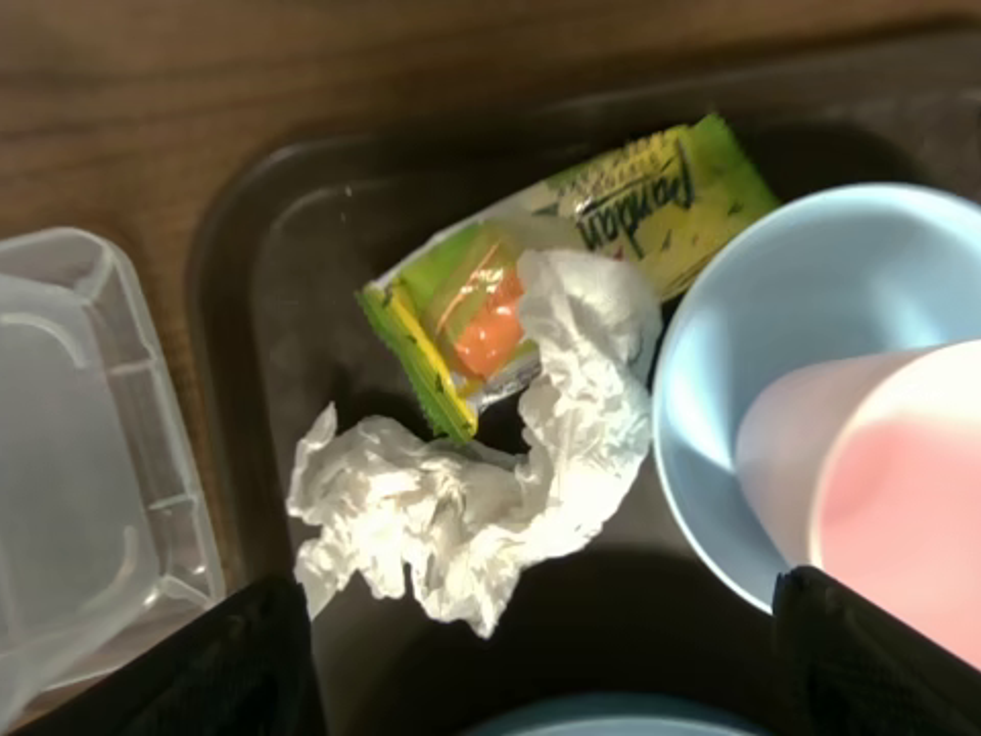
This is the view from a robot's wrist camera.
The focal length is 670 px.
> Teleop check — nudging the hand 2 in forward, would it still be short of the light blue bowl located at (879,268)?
Yes
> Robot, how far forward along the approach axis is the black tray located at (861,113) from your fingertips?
6.4 in
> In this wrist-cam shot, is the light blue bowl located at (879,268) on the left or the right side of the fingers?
Right
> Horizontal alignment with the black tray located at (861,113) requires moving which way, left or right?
Right
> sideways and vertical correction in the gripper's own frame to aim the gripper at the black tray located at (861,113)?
4.2 in to the right and 2.1 in up
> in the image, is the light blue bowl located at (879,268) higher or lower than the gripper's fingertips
Higher
